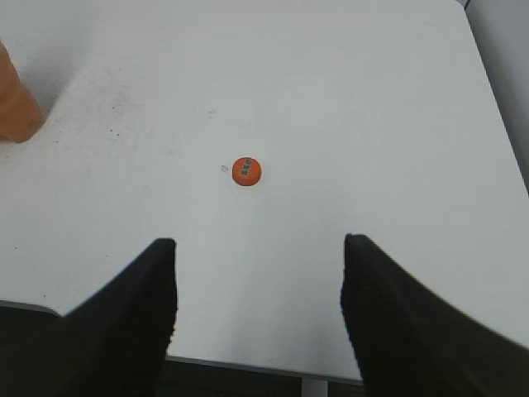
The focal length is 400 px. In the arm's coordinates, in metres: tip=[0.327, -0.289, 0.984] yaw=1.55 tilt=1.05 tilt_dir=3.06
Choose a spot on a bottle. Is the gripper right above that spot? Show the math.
Bottle: pixel (21, 115)
Where the gripper would land: (229, 391)
Gap right in the image ≈ -0.213 m
Gap up in the image ≈ 0.246 m
Image right, in the arm's axes = (cos(yaw), sin(yaw)) = (cos(1.55), sin(1.55)) = (0.021, 1.000)
Image up, in the arm's axes = (-sin(yaw), cos(yaw)) = (-1.000, 0.021)
Move = gap right · image right + gap up · image up = -0.213 · (0.021, 1.000) + 0.246 · (-1.000, 0.021) = (-0.250, -0.208) m
Goal = tip + move = (0.327, -0.289) + (-0.250, -0.208) = (0.077, -0.497) m
Length of the move = √((-0.250)² + (-0.208)²) = 0.325 m
Lined up (within 0.02 m)? 0.325 ≥ 0.02, so no
